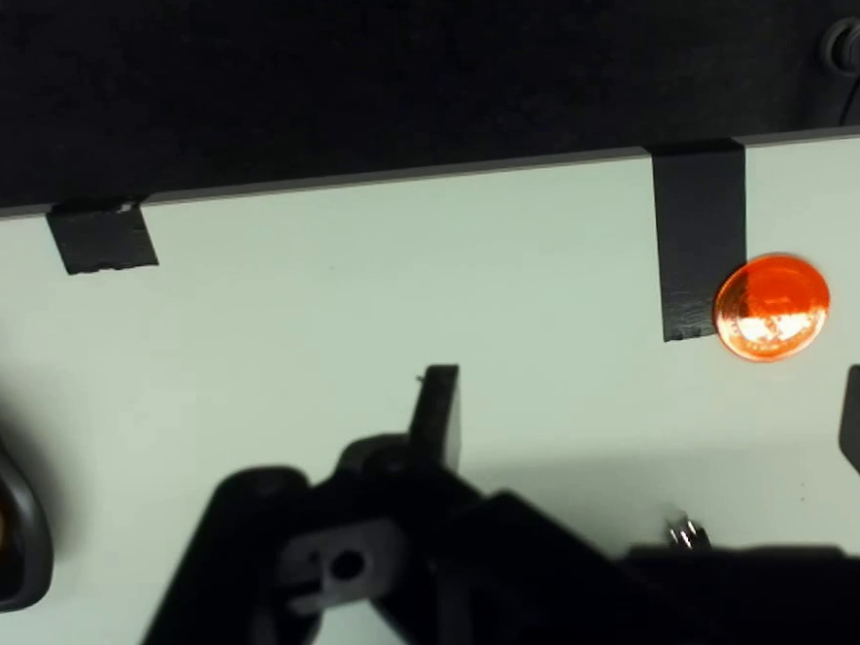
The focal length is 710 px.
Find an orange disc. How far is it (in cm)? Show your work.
Pixel: (773, 301)
Opposite edges: (730, 349), (812, 267)
Span in the image = √((812 − 730)² + (349 − 267)²) = 116 px
True span ≈ 6.7 cm
Distance = focal length × true span / span in the image = 710 × 6.7 / 116 = 41.0 cm
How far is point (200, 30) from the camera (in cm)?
107.8
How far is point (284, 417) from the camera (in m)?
0.428
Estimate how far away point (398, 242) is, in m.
0.390
